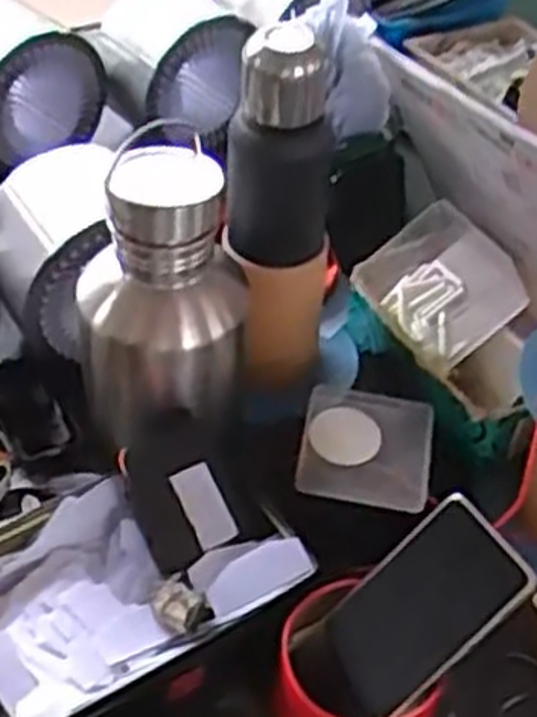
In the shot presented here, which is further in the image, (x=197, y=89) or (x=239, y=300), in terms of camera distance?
(x=197, y=89)

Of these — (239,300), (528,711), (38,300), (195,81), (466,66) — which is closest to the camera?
(528,711)

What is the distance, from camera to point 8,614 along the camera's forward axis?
653 mm

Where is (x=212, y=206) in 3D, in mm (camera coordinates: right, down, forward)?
(-36, -98, 671)

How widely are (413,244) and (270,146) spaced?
0.199 meters

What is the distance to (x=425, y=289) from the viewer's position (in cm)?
86.0

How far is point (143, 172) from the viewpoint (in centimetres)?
67.9

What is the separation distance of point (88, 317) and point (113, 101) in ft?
1.272

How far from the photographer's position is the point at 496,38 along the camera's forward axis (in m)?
1.226

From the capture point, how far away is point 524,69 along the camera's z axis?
1108 millimetres

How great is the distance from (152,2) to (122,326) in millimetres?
495

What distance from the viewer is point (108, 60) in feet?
3.382

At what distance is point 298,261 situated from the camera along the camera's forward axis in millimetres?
792

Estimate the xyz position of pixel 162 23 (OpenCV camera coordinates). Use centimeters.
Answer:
(-11.4, -35.6, 111.4)

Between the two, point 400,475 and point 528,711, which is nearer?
point 528,711

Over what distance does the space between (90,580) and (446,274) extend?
0.381 metres

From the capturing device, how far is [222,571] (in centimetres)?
68.3

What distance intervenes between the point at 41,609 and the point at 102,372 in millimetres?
183

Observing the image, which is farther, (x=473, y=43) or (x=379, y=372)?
(x=473, y=43)

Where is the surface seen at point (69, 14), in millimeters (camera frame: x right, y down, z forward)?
(-277, -477, 1451)

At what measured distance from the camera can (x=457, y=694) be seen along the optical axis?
690mm

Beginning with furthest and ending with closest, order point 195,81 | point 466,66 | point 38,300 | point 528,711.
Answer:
point 466,66 → point 195,81 → point 38,300 → point 528,711

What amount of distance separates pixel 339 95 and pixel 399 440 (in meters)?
0.342
